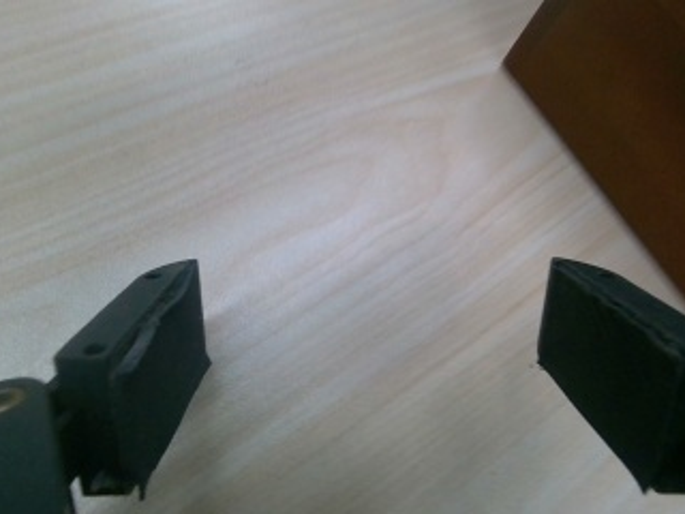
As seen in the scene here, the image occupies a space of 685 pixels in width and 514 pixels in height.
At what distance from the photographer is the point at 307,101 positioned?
0.150 metres

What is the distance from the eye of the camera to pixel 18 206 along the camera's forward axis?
0.121m

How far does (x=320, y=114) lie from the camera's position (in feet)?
0.490

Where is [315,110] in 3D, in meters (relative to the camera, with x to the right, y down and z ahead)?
(-0.009, -0.047, 0.149)

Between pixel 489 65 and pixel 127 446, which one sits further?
pixel 489 65

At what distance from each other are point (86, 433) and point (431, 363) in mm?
90

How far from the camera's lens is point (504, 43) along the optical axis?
0.580 feet

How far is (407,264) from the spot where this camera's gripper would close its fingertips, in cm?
2.7

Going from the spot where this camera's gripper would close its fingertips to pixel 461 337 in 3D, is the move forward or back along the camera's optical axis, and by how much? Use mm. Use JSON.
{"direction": "forward", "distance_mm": 19}

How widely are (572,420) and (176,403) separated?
0.356ft

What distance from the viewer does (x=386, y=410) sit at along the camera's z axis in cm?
12.2

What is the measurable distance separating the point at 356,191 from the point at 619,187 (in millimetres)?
86

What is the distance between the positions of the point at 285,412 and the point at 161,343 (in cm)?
5.4

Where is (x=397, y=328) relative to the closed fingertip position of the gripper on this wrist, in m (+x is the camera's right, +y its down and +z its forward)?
(0.009, 0.012, 0.016)

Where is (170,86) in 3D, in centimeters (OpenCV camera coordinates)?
(-5.3, -5.3, 14.2)

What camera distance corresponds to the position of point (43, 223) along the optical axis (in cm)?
12.0

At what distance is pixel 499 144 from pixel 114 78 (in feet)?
0.413

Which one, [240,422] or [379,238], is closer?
[240,422]

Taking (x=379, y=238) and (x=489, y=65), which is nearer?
(x=379, y=238)

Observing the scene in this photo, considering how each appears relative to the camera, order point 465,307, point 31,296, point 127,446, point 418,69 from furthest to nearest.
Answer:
point 418,69, point 465,307, point 31,296, point 127,446

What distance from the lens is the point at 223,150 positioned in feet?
0.453

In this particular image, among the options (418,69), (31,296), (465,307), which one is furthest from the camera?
(418,69)

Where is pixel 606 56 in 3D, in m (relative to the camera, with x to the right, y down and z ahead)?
(0.077, -0.058, 0.137)

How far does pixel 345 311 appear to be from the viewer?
12.9cm

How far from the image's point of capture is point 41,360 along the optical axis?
0.359 ft

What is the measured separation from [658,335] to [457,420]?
66 millimetres

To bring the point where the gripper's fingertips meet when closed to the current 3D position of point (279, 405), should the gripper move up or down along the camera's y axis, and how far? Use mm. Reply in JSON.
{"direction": "down", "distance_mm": 30}
